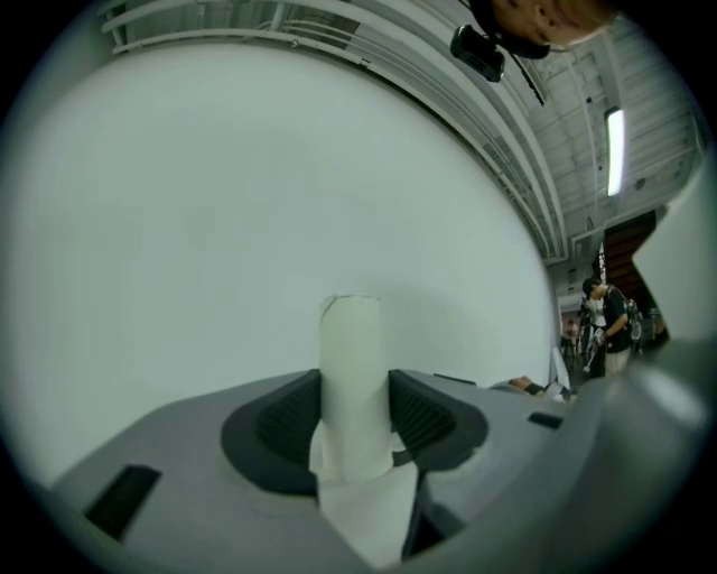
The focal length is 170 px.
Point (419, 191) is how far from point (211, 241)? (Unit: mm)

Somewhere around 445 mm.

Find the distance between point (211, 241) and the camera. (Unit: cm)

16.8 cm.

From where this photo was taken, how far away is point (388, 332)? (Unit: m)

0.256 m from the camera.

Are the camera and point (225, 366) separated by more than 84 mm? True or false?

True.

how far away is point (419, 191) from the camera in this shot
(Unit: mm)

Looks like 384 mm.

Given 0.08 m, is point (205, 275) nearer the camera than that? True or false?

False.

